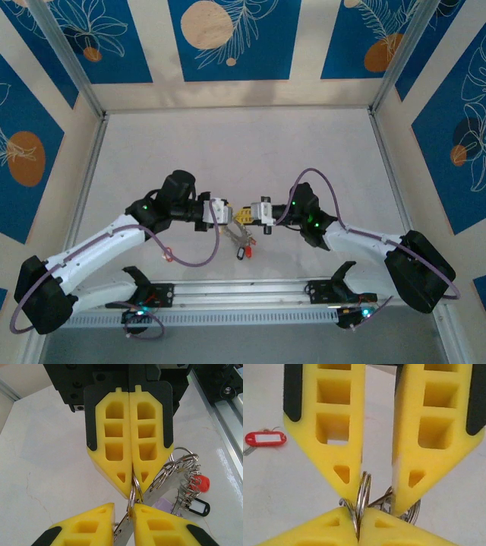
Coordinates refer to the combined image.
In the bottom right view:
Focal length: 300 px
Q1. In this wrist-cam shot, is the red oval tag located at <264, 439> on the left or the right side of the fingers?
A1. Left.

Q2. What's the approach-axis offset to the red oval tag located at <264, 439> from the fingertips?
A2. 0.23 meters.

